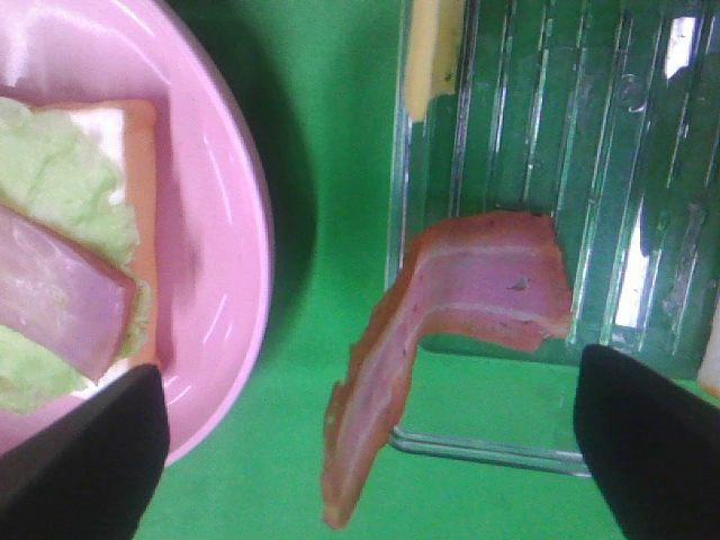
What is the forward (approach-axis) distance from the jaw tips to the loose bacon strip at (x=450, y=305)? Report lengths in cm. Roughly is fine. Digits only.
7
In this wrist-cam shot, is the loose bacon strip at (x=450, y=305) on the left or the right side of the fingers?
right
